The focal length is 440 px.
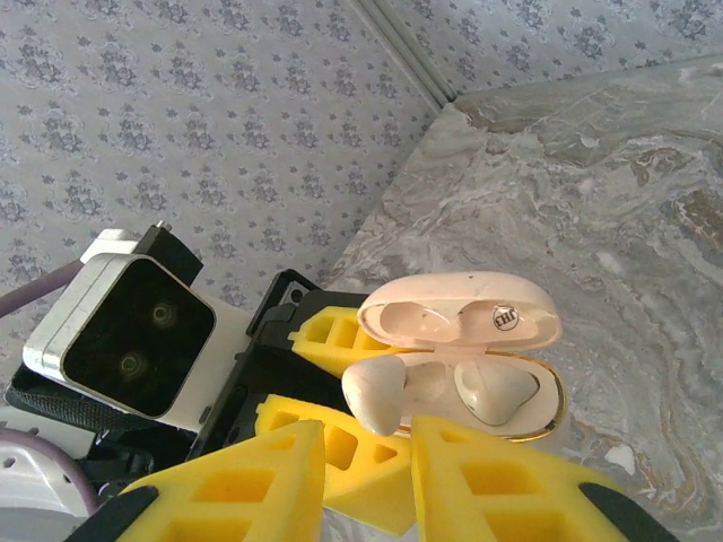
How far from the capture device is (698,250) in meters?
0.366

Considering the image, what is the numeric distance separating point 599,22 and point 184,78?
0.550 metres

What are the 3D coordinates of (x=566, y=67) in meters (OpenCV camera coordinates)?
(0.285, -0.285, 0.614)

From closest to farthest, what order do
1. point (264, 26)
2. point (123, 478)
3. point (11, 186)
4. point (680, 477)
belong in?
point (123, 478), point (680, 477), point (11, 186), point (264, 26)

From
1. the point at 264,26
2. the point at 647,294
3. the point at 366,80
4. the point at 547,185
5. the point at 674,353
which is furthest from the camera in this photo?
the point at 366,80

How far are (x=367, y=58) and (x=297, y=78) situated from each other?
0.446 ft

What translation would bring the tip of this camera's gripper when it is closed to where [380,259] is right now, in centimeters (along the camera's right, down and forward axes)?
(2.4, -5.3, 58.4)

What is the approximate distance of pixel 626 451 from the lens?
32.4 centimetres

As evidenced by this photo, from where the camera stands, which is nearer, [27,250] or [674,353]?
[674,353]

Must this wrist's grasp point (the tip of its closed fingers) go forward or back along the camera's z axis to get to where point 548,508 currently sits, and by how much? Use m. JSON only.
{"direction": "back", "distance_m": 0.036}

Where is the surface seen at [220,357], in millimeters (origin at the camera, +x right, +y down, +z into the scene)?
(-56, 34, 172)

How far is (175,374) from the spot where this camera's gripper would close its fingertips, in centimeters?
8.9

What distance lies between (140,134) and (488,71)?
543 millimetres

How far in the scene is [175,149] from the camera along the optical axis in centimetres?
64.1

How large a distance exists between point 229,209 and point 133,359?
0.588 metres

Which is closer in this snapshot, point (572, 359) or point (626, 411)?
point (626, 411)

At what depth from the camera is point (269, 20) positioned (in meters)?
0.664

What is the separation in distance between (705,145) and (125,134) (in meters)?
0.685

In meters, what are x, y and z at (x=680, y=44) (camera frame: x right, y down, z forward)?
(0.357, -0.255, 0.493)

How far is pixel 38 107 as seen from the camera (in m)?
0.554

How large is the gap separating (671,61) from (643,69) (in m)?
0.028

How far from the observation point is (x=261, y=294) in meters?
0.755

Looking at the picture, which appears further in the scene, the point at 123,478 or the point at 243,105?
the point at 243,105

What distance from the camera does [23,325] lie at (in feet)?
1.879

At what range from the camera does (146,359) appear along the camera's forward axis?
0.145 meters

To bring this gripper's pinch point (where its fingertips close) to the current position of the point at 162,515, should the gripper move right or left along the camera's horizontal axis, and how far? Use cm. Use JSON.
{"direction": "left", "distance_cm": 2.8}

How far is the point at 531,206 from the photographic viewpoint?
524 mm
